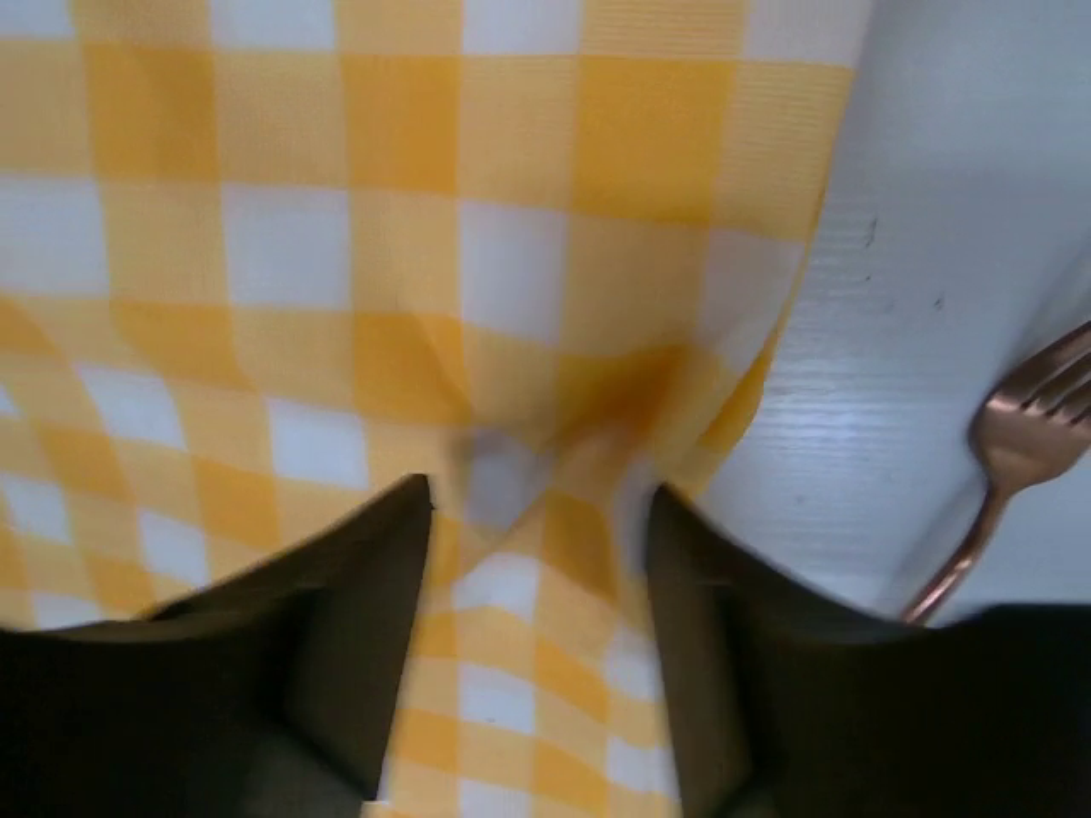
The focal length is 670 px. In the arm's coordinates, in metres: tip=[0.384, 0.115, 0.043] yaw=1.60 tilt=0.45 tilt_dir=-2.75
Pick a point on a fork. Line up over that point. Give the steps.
Fork: pixel (1032, 426)
Where the gripper would land: (548, 451)
Error right in the image: about 0.109 m
Error up in the image: about 0.013 m
Image right, in the arm's axes = (cos(yaw), sin(yaw)) = (cos(1.60), sin(1.60)) = (-0.029, 1.000)
Image up, in the arm's axes = (-sin(yaw), cos(yaw)) = (-1.000, -0.029)
Move = error right * image right + error up * image up = 0.109 * (-0.029, 1.000) + 0.013 * (-1.000, -0.029) = (-0.016, 0.109) m
New position = tip + move = (0.384, 0.115) + (-0.016, 0.109) = (0.368, 0.224) m
Length of the move = sqrt((-0.016)^2 + 0.109^2) = 0.110 m
Lined up before moving (within 0.02 m)? 0.110 >= 0.02, so no
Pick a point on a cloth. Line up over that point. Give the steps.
Cloth: pixel (331, 247)
Where the gripper would land: (548, 451)
Error right in the image: about -0.050 m
Error up in the image: about 0.048 m
Image right, in the arm's axes = (cos(yaw), sin(yaw)) = (cos(1.60), sin(1.60)) = (-0.029, 1.000)
Image up, in the arm's axes = (-sin(yaw), cos(yaw)) = (-1.000, -0.029)
Move = error right * image right + error up * image up = -0.050 * (-0.029, 1.000) + 0.048 * (-1.000, -0.029) = (-0.047, -0.051) m
New position = tip + move = (0.384, 0.115) + (-0.047, -0.051) = (0.337, 0.064) m
Length of the move = sqrt((-0.047)^2 + (-0.051)^2) = 0.069 m
Lined up before moving (within 0.02 m)? 0.069 >= 0.02, so no
